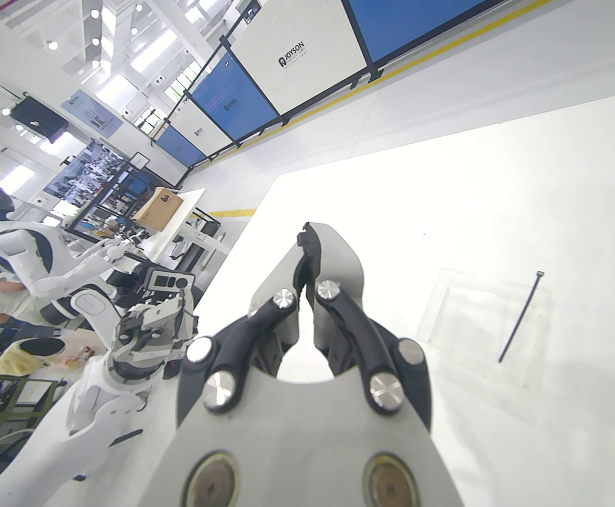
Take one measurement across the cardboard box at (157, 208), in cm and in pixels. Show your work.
Real size: about 32.2 cm
Opposite edges: (145, 226), (170, 191)
Apparent size = sqrt((170 - 145)^2 + (226 - 191)^2) = 43 px
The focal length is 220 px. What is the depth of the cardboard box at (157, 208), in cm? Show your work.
Depth = focal length * real size / apparent size = 220 * 32.2 / 43 = 164.7 cm
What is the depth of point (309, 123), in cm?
260.4
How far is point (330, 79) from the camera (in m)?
2.35
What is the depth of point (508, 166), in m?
0.32
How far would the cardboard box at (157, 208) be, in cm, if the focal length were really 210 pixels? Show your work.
Depth = focal length * real size / apparent size = 210 * 32.2 / 43 = 157.3 cm
